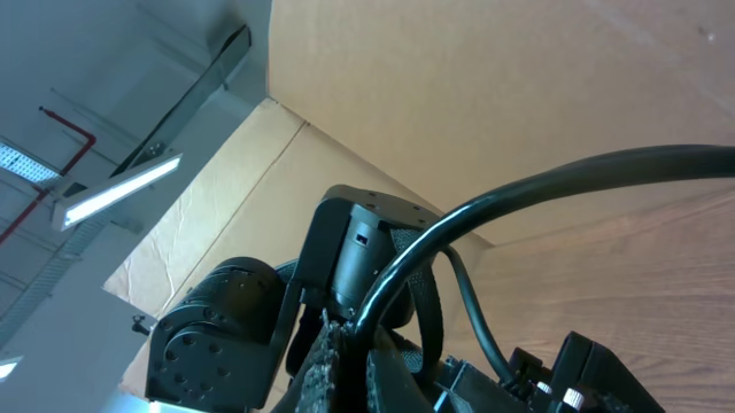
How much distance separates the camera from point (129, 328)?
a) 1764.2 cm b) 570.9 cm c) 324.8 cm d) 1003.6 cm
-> c
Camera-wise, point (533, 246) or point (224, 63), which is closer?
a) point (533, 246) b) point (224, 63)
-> a
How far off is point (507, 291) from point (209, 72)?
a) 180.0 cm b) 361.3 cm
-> b
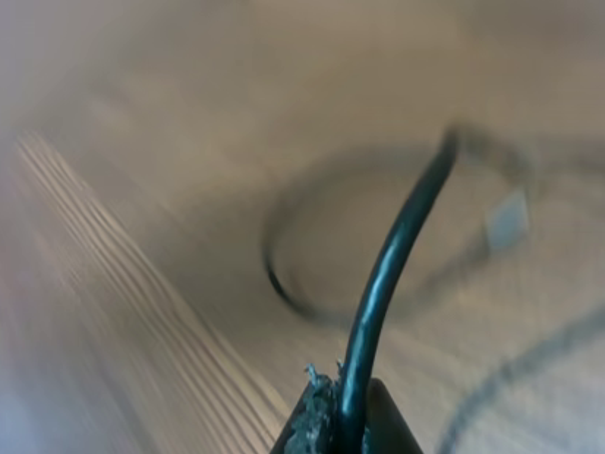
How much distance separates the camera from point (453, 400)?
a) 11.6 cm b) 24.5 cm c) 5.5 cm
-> b
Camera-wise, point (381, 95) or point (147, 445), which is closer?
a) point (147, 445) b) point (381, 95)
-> a
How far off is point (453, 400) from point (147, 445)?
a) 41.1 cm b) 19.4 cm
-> b
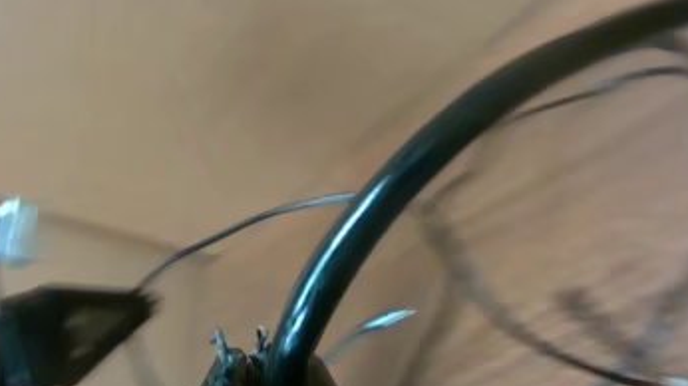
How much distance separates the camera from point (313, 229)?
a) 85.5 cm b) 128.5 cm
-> a
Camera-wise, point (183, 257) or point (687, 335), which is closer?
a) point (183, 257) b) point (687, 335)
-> b
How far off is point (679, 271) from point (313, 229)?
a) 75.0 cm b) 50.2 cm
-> b
